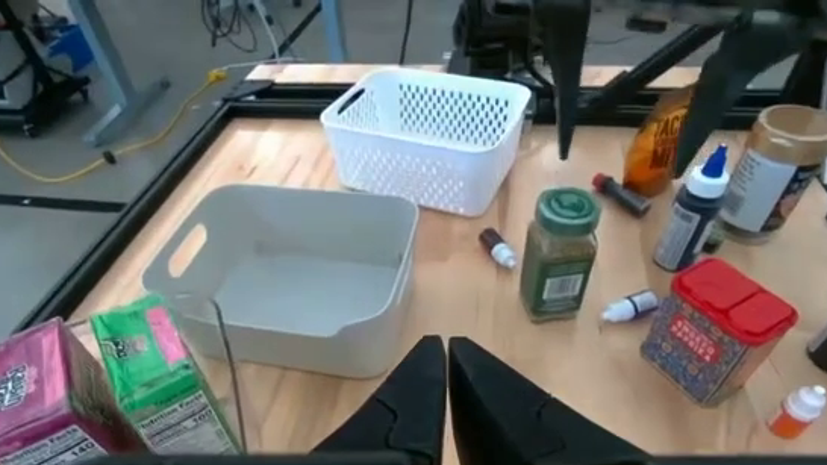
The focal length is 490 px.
(1) I want to know the distance between the gripper fingertips and the grey plastic bin at column 302, row 259.
a: 0.387 meters b: 0.187 meters c: 0.044 meters d: 0.090 meters
Solution: a
(2) I want to know the distance between the gripper fingertips and the red paprika tin at column 723, row 318.
a: 0.155 meters b: 0.274 meters
Solution: b
(3) I want to know the distance between the gripper fingertips and the green-lidded jar at column 561, row 241.
a: 0.397 meters b: 0.123 meters c: 0.181 meters d: 0.268 meters
Solution: d
